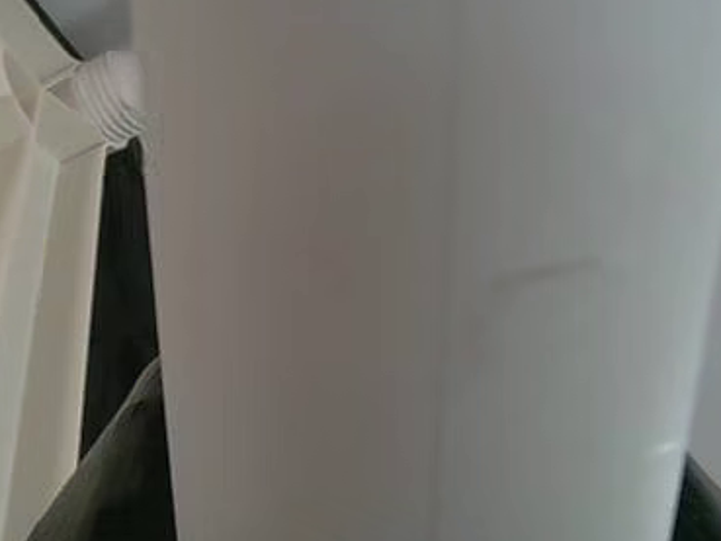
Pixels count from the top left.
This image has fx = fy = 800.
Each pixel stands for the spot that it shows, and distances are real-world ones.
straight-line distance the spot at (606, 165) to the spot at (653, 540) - 2.8 centimetres
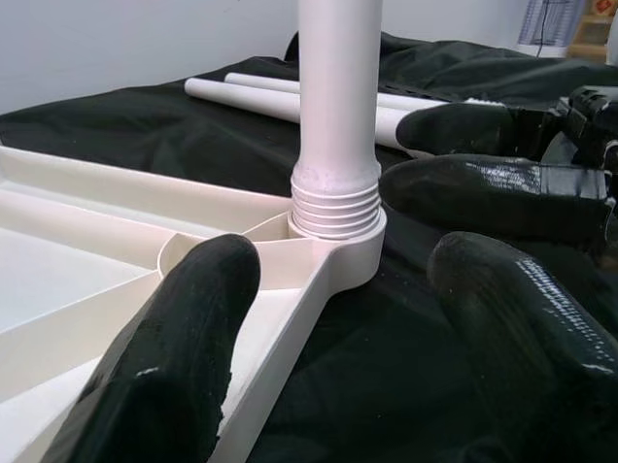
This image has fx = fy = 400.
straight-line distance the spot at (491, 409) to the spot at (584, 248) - 7.6 centimetres
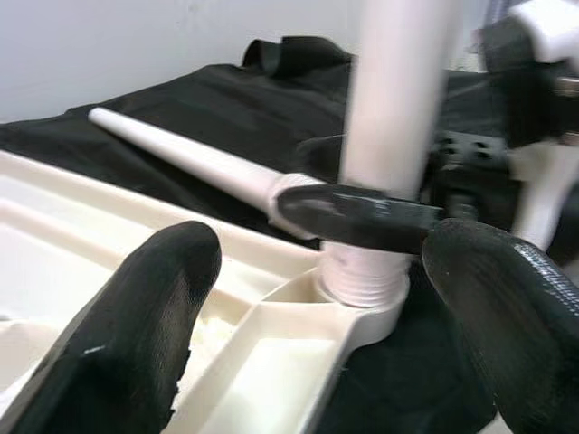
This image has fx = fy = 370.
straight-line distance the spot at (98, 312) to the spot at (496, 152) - 17.1 centimetres
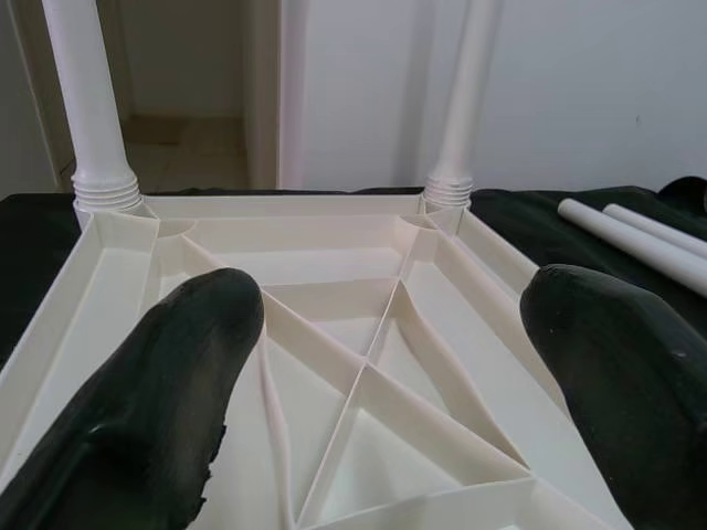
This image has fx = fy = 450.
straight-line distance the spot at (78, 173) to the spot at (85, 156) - 1.8 centimetres
